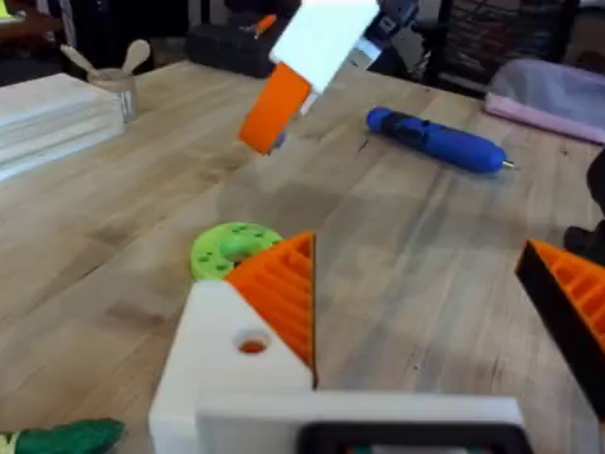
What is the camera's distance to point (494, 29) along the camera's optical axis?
1.72m

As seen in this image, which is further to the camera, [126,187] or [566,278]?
[126,187]

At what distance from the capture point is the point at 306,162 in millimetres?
615

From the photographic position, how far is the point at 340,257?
458mm

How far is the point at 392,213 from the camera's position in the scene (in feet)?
1.75

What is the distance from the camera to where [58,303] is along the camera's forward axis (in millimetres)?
375

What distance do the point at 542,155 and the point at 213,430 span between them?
750 millimetres

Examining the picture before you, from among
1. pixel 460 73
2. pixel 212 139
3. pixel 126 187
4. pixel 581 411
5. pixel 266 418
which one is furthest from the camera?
pixel 460 73

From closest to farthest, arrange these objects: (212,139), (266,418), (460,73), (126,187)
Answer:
(266,418), (126,187), (212,139), (460,73)

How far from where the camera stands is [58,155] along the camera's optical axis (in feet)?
1.84

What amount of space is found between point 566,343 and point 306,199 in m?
0.41

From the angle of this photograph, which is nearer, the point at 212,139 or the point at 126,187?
the point at 126,187

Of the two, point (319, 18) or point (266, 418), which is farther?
point (319, 18)

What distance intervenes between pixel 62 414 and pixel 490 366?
314 millimetres

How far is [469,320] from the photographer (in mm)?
404

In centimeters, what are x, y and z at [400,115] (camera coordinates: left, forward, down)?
(-14.7, 69.0, -16.8)

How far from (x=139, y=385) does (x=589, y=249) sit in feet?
1.34

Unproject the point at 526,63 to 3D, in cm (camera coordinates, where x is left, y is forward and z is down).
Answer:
(-38.5, 78.7, -28.1)

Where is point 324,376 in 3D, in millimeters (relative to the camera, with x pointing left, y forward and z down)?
(-17, 342, 112)

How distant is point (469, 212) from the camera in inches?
21.83

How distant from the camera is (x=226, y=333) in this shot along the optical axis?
11.2 cm

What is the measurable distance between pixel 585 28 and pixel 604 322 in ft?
6.97

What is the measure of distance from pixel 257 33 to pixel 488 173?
19.16 inches
